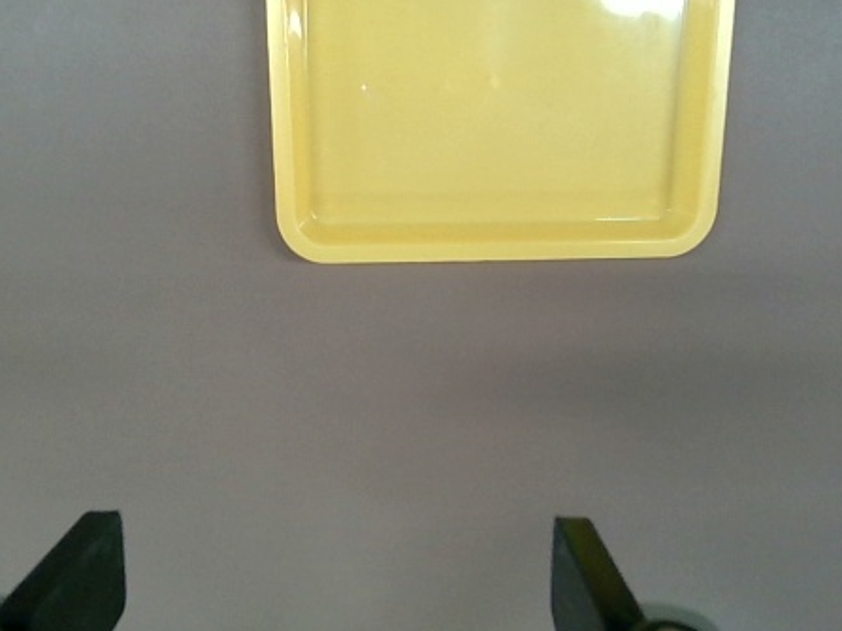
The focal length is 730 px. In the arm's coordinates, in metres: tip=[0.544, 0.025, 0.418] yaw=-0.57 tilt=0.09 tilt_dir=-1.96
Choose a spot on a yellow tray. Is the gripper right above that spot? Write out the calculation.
Yellow tray: at (501, 74)
Going straight down, the gripper lands at: (364, 233)
Gap right in the image ≈ 0.106 m
Gap up in the image ≈ 0.119 m
Image right, in the arm's axes = (cos(yaw), sin(yaw)) = (cos(-0.57), sin(-0.57)) = (0.842, -0.540)
Image up, in the arm's axes = (-sin(yaw), cos(yaw)) = (0.540, 0.842)
Move = gap right × image right + gap up × image up = 0.106 × (0.842, -0.540) + 0.119 × (0.540, 0.842) = (0.154, 0.043) m
Goal = tip + move = (0.544, 0.025) + (0.154, 0.043) = (0.698, 0.068) m
Length of the move = √(0.154² + 0.043²) = 0.160 m
Lined up (within 0.02 m)? 0.160 ≥ 0.02, so no
